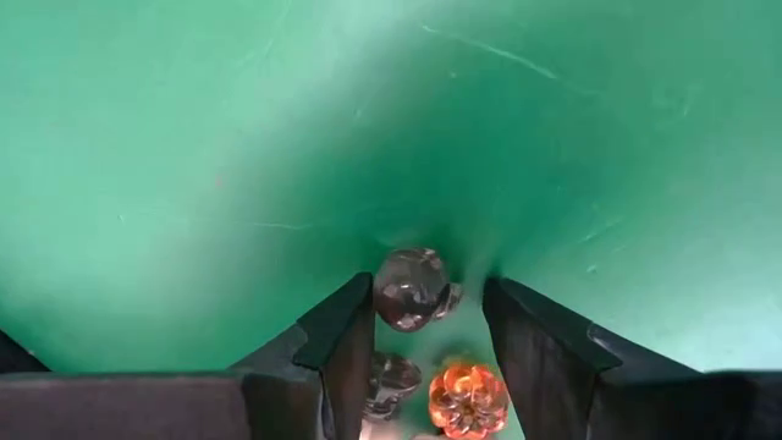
**How far into the scene is the dark trinket, counting from the camera? Reply in plain English.**
The dark trinket is at a depth of 3.6in.

**Distance of the orange pumpkin from the lens? Reply in plain English.**
The scene depth at the orange pumpkin is 4.4in.

**Hey, how wide's the dark trinket? Reply in plain English.**
A gripper closing on the dark trinket needs an opening of about 0.8in.

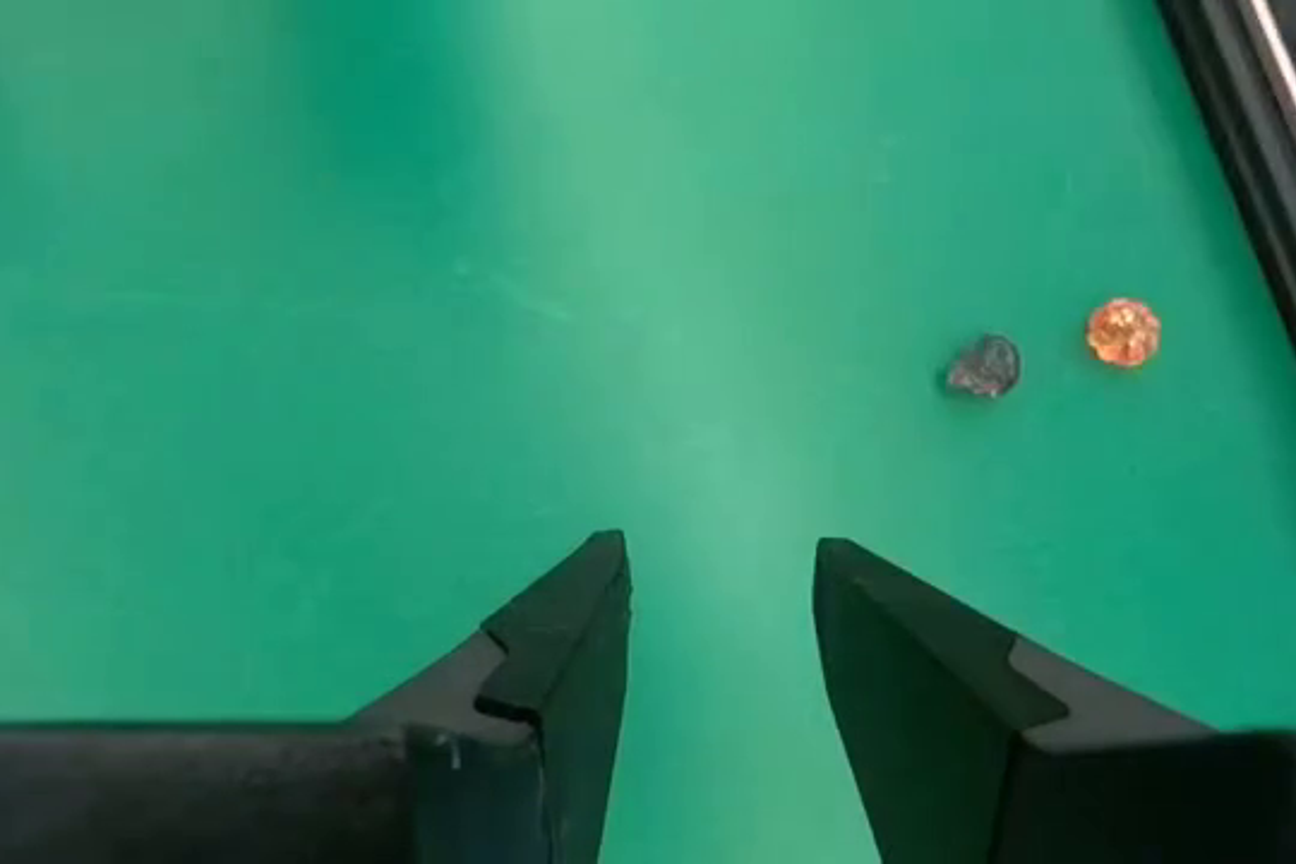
**How far into the scene is the orange trinket at (1124,334), counting from the camera? Reply in plain English.**
The orange trinket at (1124,334) is at a depth of 11.1in.

**Distance of the dark trinket at (980,368) from the lens? Reply in plain English.**
The scene depth at the dark trinket at (980,368) is 10.7in.

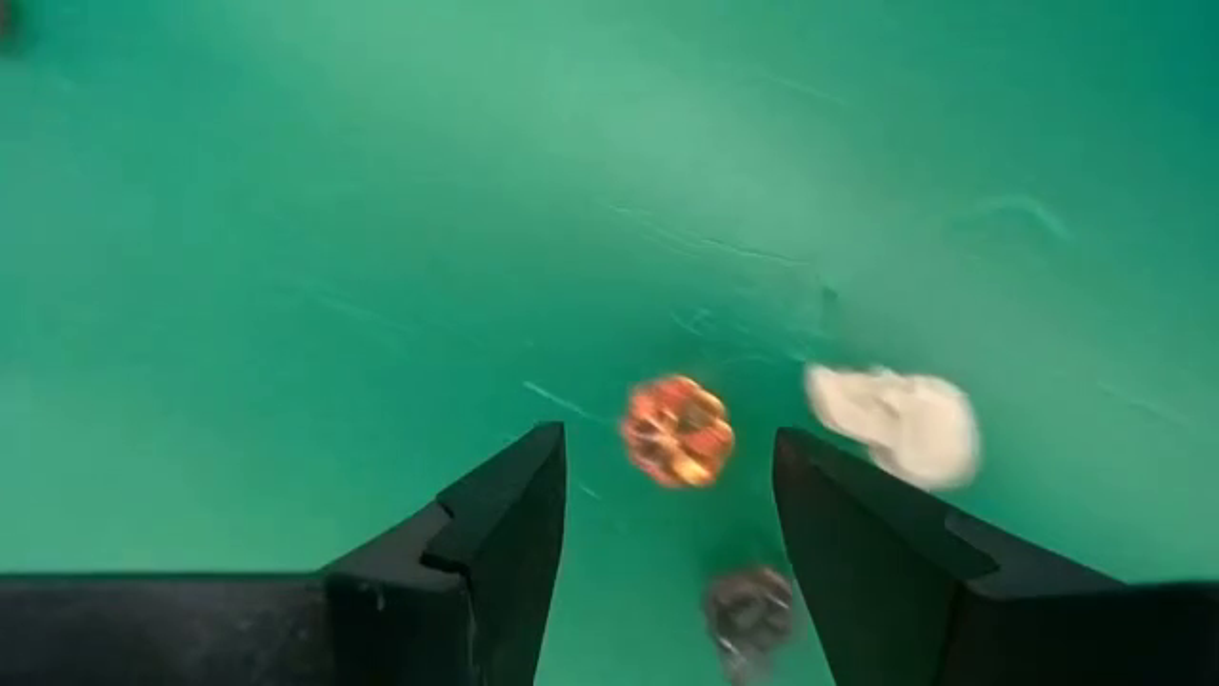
**How far into the scene is the orange trinket, counting from the camera? Reply in plain English.**
The orange trinket is at a depth of 5.5in.

